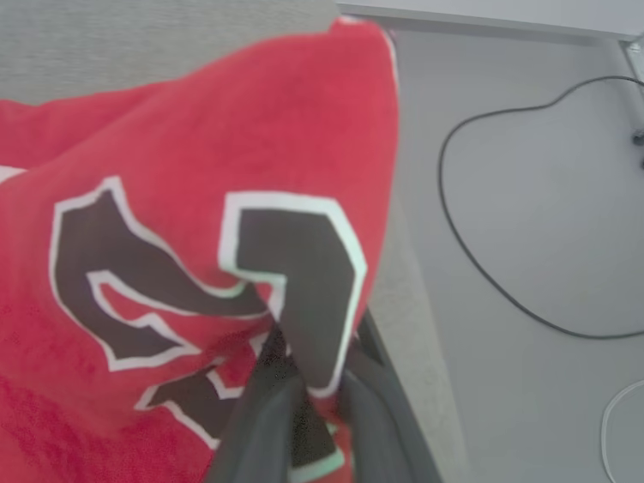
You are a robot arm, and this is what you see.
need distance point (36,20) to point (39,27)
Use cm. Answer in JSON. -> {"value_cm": 0.6}
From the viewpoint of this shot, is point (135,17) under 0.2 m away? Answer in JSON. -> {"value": false}
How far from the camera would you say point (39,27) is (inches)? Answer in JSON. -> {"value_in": 9.4}
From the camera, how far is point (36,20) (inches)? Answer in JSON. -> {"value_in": 9.4}
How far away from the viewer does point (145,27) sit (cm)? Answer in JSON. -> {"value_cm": 26.5}
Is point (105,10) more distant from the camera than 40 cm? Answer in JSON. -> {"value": false}
